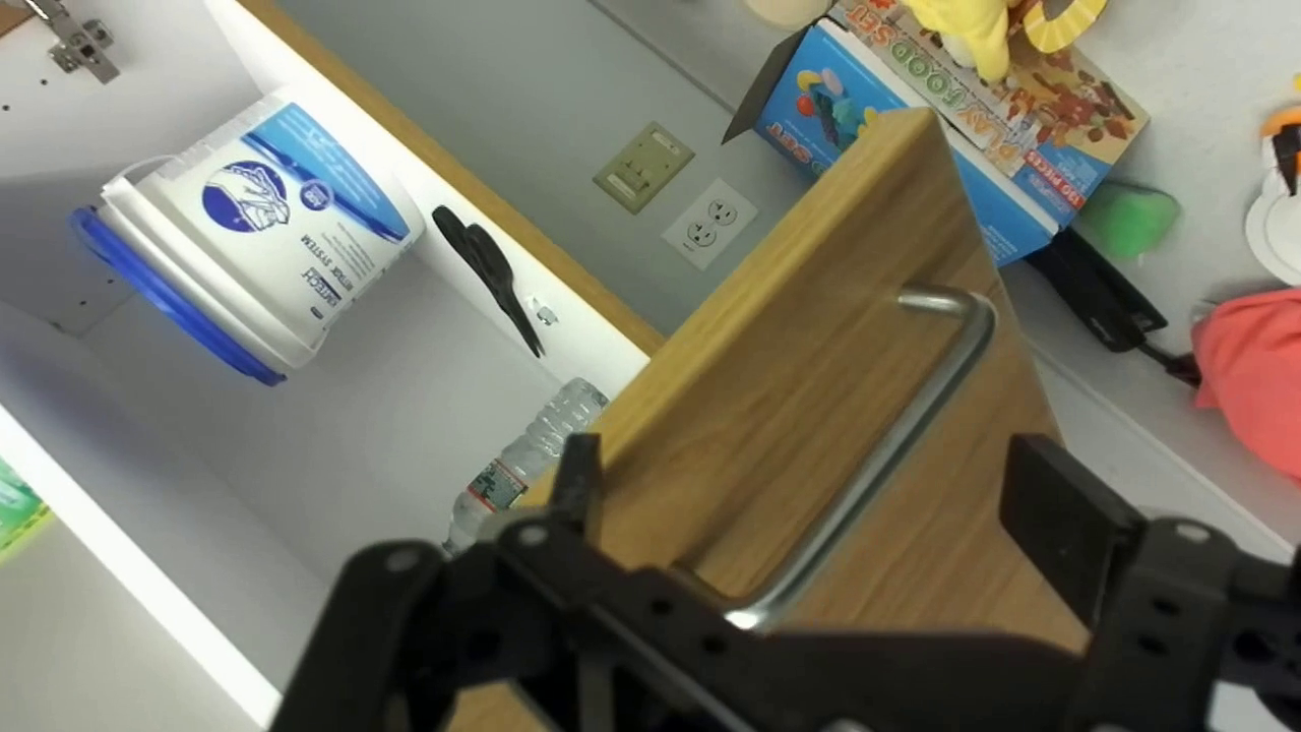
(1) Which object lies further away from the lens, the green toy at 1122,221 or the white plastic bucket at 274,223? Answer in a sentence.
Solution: The green toy is deeper.
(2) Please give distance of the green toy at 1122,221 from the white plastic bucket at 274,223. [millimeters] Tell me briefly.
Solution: Best guess: 762mm.
